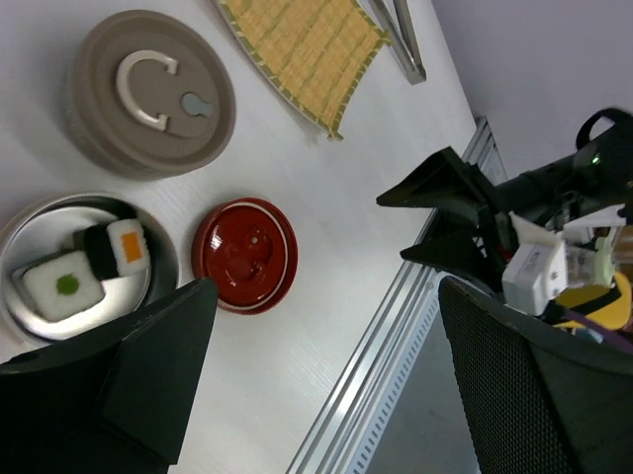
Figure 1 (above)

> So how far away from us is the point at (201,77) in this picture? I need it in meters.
Approximately 0.299 meters
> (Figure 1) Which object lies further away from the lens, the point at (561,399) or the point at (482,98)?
The point at (482,98)
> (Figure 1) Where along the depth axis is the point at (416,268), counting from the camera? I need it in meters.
Approximately 0.629 meters
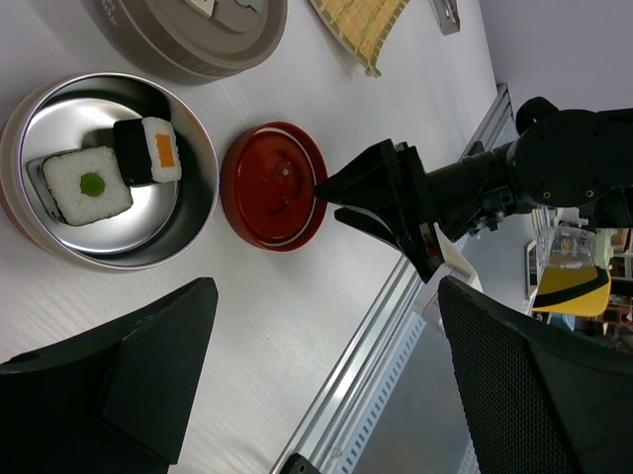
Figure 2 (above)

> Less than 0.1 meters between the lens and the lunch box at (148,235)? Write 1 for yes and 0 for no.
0
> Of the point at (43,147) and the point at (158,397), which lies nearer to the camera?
The point at (158,397)
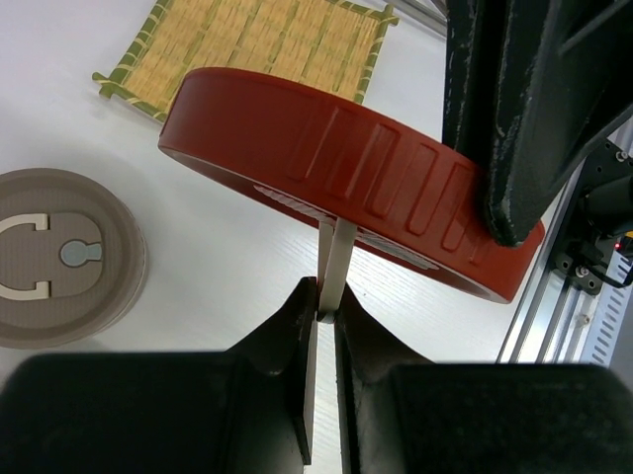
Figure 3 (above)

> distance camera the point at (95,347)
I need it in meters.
Approximately 0.293 meters
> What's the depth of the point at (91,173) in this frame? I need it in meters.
Approximately 0.315 meters
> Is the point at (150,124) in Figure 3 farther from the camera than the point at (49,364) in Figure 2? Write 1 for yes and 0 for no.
1
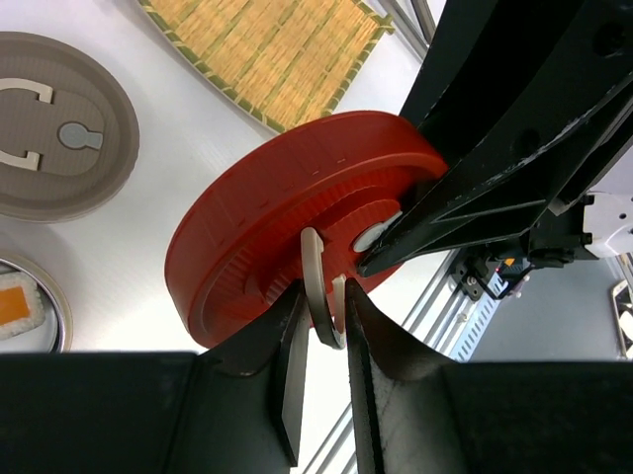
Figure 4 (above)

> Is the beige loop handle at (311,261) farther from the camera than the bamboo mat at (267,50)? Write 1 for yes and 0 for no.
0
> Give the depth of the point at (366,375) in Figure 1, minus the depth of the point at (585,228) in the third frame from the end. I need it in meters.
-0.546 meters
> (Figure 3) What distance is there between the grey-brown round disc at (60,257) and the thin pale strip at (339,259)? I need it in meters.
Approximately 0.220 meters
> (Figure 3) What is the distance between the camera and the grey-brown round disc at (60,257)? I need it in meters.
Approximately 0.243 meters
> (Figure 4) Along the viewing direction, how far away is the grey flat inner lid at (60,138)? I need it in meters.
Approximately 0.243 meters
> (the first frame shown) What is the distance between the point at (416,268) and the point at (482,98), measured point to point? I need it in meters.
Approximately 0.450 meters
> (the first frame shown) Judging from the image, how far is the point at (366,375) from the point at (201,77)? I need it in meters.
Approximately 0.418 meters
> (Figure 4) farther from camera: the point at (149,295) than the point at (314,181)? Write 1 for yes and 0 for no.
1
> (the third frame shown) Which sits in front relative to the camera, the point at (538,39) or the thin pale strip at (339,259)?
The point at (538,39)
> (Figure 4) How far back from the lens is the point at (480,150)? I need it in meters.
Approximately 0.128 meters
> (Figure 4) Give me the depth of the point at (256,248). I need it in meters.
Approximately 0.120 meters
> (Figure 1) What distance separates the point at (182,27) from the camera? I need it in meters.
Approximately 0.286 meters
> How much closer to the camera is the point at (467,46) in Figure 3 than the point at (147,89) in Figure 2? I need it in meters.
0.152 meters
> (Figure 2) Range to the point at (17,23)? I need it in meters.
Approximately 0.216 meters
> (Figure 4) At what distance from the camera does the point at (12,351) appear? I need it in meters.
Approximately 0.273 meters
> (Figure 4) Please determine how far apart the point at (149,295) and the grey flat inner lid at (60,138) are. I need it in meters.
Approximately 0.141 meters
